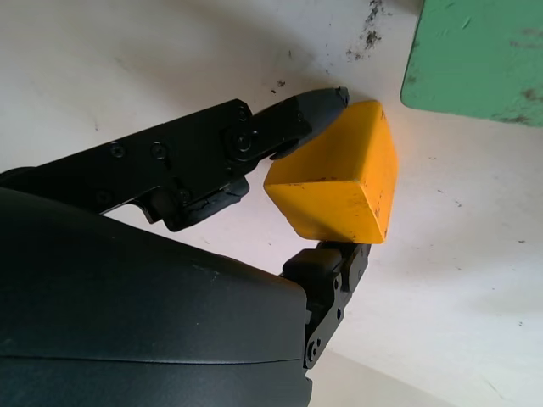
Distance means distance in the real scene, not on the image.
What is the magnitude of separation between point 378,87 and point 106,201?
120mm

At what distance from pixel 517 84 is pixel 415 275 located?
22.6 centimetres

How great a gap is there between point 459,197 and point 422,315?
20.7 centimetres

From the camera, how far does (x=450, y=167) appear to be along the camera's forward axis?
0.169m

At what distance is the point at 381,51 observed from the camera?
132 mm

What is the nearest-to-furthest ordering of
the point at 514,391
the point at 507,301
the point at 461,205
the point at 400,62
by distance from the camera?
the point at 400,62 → the point at 461,205 → the point at 507,301 → the point at 514,391

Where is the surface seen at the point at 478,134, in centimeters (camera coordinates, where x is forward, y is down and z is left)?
(14.8, -3.1, -8.9)

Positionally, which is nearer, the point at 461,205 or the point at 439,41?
the point at 439,41

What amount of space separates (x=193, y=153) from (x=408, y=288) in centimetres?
27.3

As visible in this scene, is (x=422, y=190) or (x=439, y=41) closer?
(x=439, y=41)

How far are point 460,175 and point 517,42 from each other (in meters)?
0.112

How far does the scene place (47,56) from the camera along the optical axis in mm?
208

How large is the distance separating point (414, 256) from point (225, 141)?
0.687 feet

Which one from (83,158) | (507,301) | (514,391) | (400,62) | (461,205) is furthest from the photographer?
(514,391)

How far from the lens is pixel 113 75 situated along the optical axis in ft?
0.661

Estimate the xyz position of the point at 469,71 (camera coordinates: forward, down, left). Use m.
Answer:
(0.078, -0.031, -0.045)

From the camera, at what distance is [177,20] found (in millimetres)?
154

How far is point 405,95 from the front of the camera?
0.293 feet

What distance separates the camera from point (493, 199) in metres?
0.177

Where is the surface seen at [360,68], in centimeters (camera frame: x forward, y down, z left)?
(14.1, -5.8, -3.5)

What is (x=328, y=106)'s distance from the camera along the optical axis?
11.6 cm

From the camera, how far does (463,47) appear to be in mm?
74

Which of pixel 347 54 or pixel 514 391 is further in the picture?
pixel 514 391
